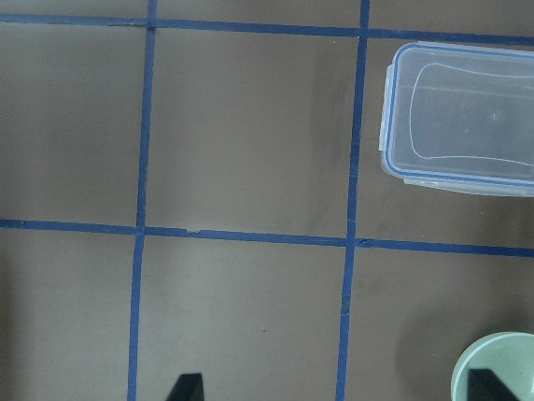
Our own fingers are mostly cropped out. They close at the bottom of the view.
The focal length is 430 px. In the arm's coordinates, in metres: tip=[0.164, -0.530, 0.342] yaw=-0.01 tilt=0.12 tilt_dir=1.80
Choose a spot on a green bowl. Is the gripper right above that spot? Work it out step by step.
Green bowl: at (532, 365)
Spot straight below the gripper: (321, 280)
Offset right in the image ≈ 0.239 m
Offset up in the image ≈ -0.099 m
Image right, in the arm's axes = (cos(yaw), sin(yaw)) = (cos(-0.01), sin(-0.01)) = (1.000, -0.010)
Image up, in the arm's axes = (-sin(yaw), cos(yaw)) = (0.010, 1.000)
Move = offset right × image right + offset up × image up = 0.239 × (1.000, -0.010) + (-0.099) × (0.010, 1.000) = (0.238, -0.101) m
Target = tip + move = (0.164, -0.530) + (0.238, -0.101) = (0.402, -0.631) m
Distance to move = √(0.238² + (-0.101)²) = 0.259 m
Lined up (within 0.02 m)? 0.259 ≥ 0.02, so no
